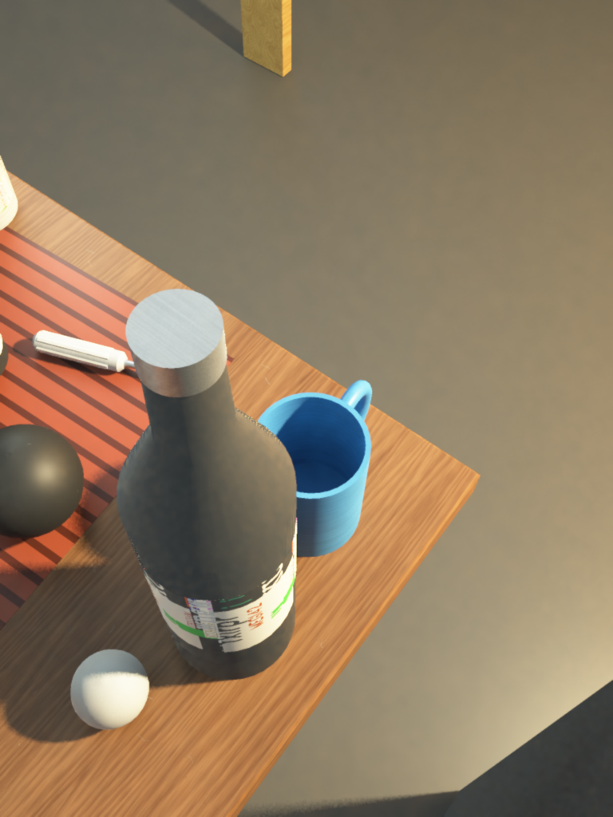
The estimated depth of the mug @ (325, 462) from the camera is 56.8 cm.
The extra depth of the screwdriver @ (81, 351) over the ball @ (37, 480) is 10.4 cm.
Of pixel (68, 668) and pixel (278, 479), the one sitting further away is pixel (68, 668).
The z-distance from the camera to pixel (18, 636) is 51.7 cm.
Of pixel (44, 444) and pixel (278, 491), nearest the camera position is pixel (278, 491).
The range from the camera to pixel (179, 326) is 26.5 cm.
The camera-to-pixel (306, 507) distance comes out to 47.8 cm.
